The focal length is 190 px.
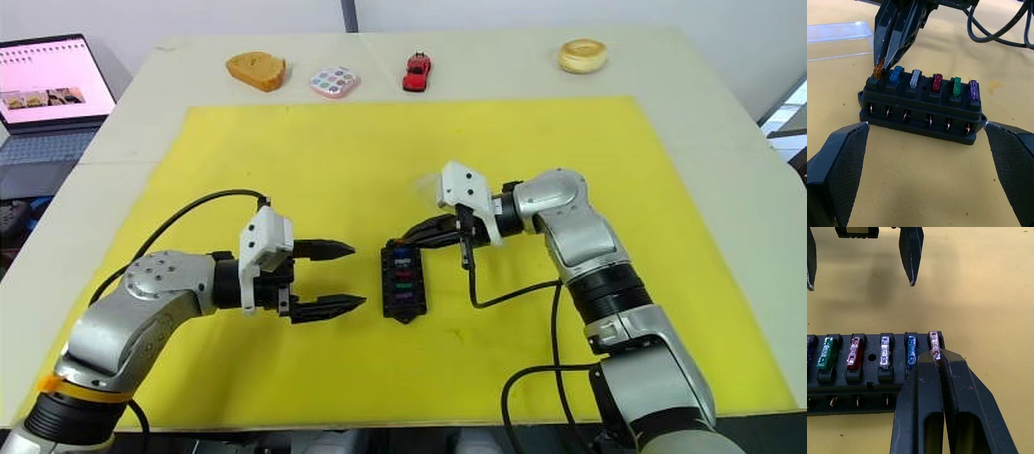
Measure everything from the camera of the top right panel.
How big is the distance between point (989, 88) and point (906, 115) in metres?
0.111

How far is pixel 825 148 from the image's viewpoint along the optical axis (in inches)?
2.58

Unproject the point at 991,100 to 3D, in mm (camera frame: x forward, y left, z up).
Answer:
(198, -73, 13)

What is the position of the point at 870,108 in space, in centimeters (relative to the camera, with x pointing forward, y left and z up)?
(15.0, 4.1, 0.4)

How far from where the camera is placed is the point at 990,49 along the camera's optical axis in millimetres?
260

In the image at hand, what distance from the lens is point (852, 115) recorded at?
0.161 metres

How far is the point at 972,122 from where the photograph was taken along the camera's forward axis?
0.482 feet

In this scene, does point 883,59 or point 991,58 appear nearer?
point 883,59

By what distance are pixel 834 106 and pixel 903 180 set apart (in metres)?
0.090

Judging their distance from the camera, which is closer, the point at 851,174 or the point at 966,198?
the point at 851,174

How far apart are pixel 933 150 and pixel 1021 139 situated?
0.275ft

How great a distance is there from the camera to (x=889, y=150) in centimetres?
14.5

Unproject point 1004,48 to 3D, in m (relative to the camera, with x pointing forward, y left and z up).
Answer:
(0.266, -0.117, 0.091)

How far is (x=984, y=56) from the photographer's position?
247 millimetres

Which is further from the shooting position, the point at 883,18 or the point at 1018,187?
the point at 883,18

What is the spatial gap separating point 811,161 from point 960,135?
0.377 feet

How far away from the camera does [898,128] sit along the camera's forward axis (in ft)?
0.505

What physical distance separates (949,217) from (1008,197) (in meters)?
0.048

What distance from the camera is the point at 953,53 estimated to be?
0.786 ft

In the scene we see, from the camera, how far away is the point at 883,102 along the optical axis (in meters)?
0.146

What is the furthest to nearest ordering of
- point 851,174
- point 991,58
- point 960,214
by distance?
point 991,58
point 960,214
point 851,174

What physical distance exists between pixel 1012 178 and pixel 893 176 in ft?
0.258

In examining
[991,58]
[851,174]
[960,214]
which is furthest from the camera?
[991,58]
